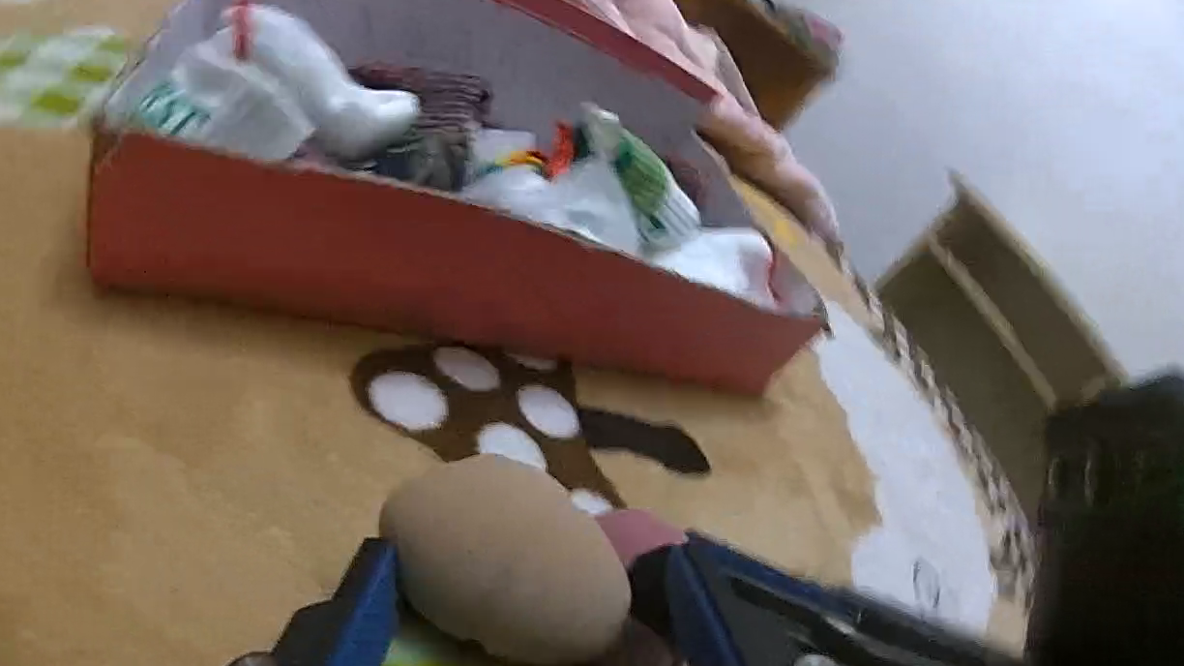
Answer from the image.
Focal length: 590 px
In the real world, the longest dimension of the tan sock ball is about two inches.
Of the red cardboard box and the wooden shelf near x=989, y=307, the one in front from the camera's view is the red cardboard box.
The scene depth at the tan sock ball is four inches.
